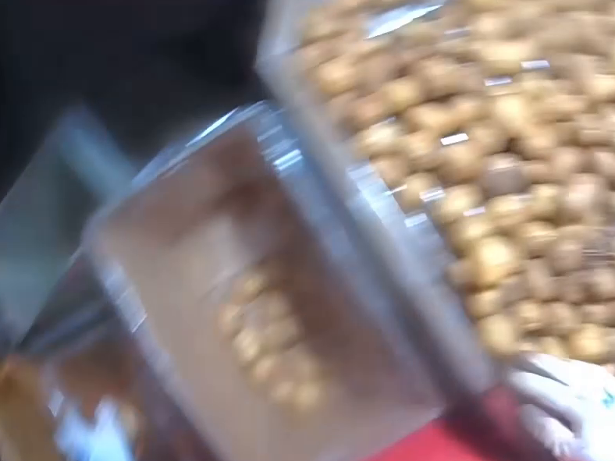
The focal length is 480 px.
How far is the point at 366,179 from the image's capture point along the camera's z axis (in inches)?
19.59

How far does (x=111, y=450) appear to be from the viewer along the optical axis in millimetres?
479

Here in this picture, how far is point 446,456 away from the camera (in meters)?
0.42

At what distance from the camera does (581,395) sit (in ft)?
1.15

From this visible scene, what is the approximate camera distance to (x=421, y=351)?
0.50m

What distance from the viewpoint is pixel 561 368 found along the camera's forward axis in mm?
374

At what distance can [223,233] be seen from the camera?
77.2 cm

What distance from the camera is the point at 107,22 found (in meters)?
0.97

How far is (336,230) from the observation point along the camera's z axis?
20.15 inches

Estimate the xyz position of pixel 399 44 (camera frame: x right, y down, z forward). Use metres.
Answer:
(0.104, -0.224, 0.538)
